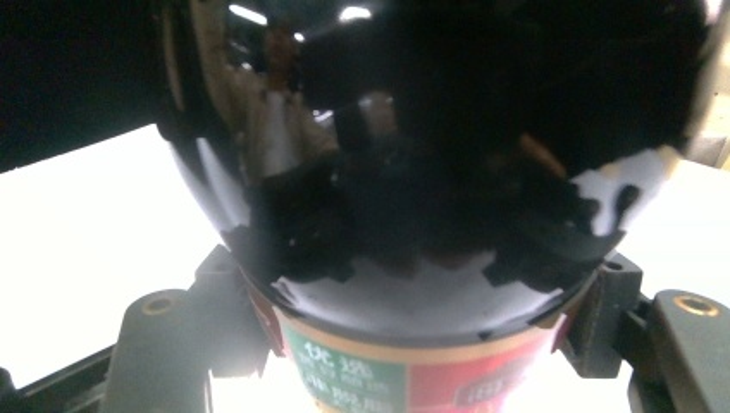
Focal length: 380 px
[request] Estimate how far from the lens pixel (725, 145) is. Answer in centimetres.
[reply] Around 109.9 cm.
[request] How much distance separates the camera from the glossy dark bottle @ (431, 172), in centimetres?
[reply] Around 4.1 cm.
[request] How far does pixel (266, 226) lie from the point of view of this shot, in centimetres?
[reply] Around 4.9 cm.
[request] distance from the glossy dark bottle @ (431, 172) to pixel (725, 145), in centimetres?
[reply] Around 150.7 cm.
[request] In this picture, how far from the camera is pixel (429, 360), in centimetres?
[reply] Around 6.1 cm.
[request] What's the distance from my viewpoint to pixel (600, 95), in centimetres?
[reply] Around 3.8 cm.
